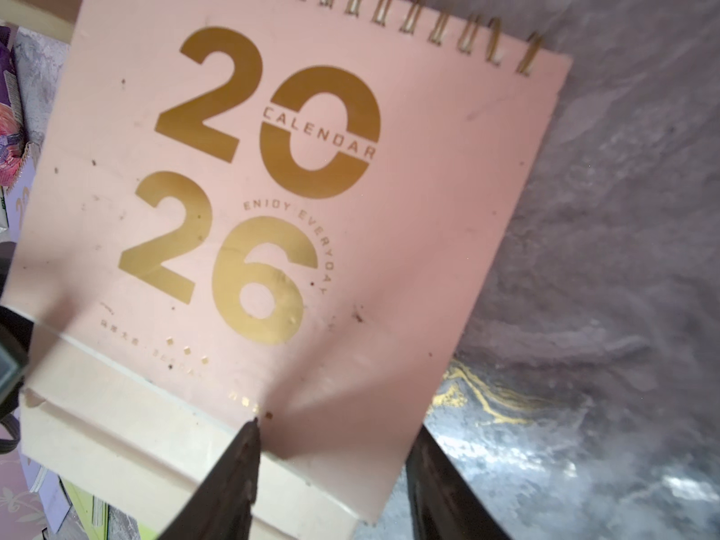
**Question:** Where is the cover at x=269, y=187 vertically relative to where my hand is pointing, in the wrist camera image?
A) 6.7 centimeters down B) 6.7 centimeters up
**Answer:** B

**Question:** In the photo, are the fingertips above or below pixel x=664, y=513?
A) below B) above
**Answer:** B

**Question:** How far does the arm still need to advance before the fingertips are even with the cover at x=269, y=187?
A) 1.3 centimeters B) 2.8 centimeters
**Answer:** B

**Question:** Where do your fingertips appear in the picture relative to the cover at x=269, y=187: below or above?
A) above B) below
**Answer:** B

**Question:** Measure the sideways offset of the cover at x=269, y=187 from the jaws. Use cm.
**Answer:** 1.8 centimeters left

